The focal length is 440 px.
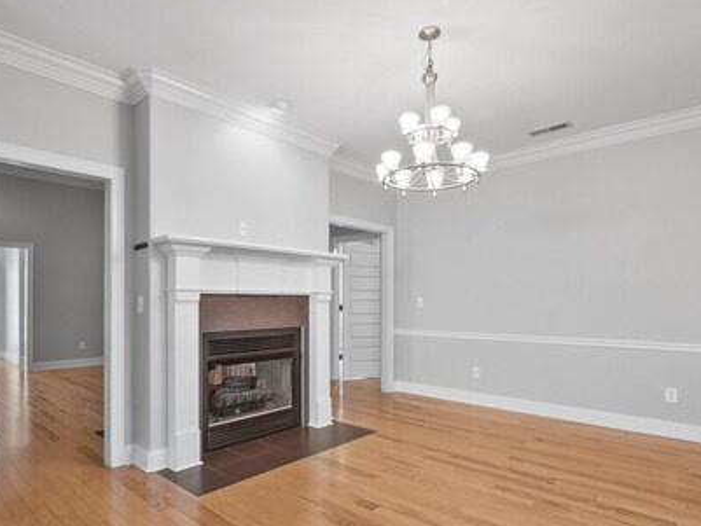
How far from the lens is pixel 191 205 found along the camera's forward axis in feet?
11.0

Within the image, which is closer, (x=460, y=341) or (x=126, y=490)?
(x=126, y=490)

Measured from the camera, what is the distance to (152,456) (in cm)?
291

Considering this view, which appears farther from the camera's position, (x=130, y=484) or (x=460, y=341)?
(x=460, y=341)

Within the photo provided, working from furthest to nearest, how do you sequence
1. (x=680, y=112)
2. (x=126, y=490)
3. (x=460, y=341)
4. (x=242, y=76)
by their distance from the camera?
(x=460, y=341) > (x=680, y=112) > (x=242, y=76) > (x=126, y=490)

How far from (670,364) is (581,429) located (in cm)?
94

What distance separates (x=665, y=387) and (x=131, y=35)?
4998 mm

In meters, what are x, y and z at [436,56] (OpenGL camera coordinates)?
(0.56, 1.37, -3.11)

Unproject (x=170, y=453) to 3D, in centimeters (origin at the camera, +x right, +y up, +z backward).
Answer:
(-131, -138, -297)

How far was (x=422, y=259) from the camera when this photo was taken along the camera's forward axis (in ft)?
18.3

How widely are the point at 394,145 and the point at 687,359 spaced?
3.31 meters

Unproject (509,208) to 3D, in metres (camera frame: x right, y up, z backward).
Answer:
(1.72, 0.56, -4.97)

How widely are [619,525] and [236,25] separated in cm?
356

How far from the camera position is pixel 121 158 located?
3.25 m

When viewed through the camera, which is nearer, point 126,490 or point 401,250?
point 126,490

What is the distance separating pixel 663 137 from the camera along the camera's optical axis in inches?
164

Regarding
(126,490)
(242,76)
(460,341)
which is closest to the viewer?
(126,490)

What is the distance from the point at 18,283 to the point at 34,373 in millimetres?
1981

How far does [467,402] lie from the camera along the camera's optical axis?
16.5 feet

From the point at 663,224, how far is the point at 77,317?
8367 mm

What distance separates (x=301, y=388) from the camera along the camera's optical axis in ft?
13.3

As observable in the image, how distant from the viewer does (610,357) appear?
425 cm

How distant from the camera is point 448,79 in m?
3.43
